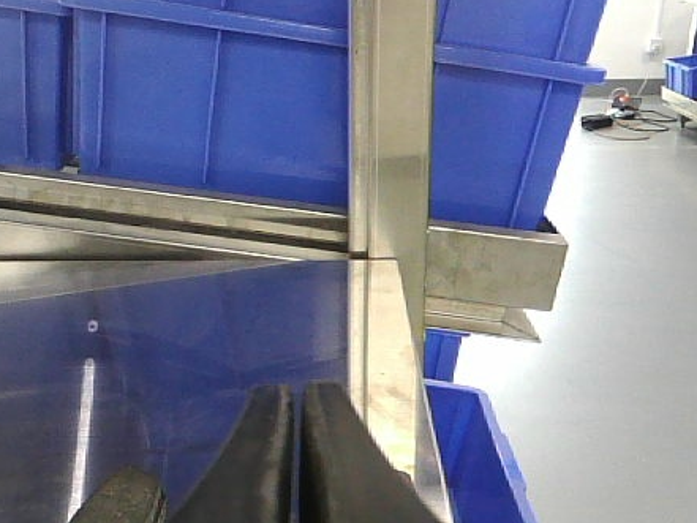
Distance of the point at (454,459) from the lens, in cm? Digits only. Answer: 132.3
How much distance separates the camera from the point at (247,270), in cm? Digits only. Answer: 61.9
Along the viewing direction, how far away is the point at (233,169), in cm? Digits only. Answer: 71.0
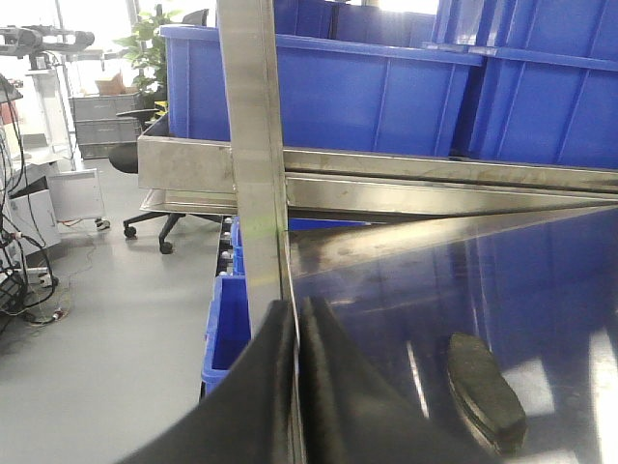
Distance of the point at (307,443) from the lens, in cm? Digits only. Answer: 9.9
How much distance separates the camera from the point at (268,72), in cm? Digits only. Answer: 56.2
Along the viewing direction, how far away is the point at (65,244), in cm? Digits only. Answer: 267.6
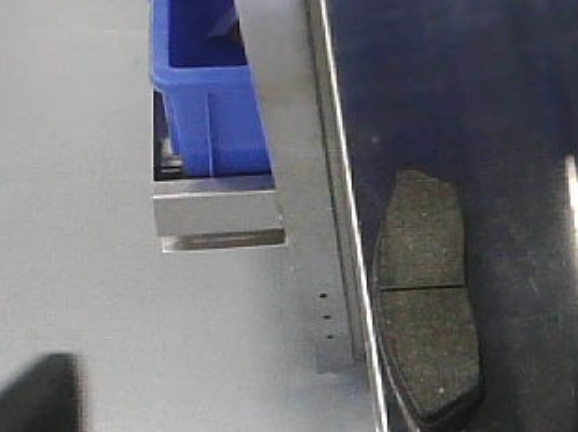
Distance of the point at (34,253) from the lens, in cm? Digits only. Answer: 132.0
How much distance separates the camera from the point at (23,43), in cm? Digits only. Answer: 155.3
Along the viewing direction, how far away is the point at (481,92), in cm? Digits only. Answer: 39.0
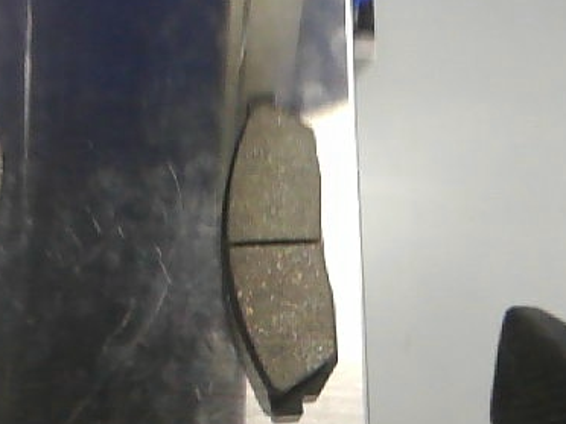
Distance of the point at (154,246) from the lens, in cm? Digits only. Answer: 26.4
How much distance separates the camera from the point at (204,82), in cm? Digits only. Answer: 28.7
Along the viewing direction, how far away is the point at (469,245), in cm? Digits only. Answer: 112.9
